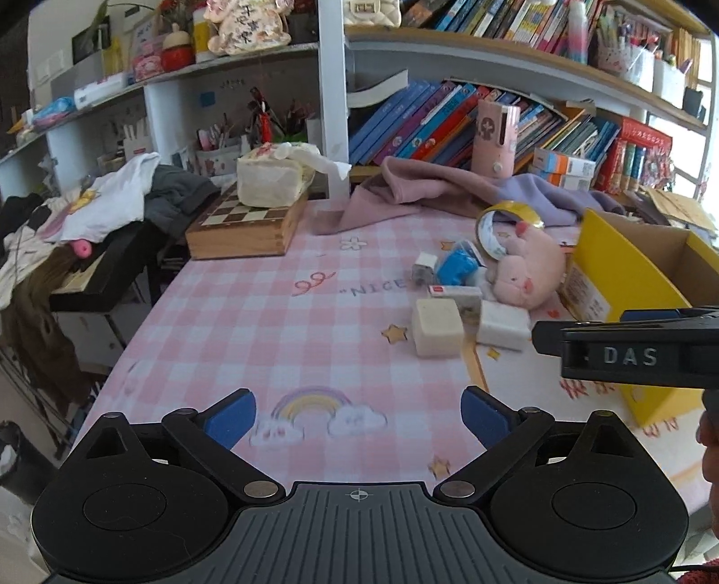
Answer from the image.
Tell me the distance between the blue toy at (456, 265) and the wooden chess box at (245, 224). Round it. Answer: 28 cm.
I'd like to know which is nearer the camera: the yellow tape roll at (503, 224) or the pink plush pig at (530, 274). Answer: The pink plush pig.
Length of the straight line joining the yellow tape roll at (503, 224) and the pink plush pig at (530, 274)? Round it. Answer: 25 cm.
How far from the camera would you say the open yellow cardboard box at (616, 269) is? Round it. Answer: 27 cm.
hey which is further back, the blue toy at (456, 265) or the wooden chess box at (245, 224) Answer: The wooden chess box.
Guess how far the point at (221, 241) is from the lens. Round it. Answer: 43 cm.
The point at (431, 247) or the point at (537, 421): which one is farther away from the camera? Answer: The point at (431, 247).
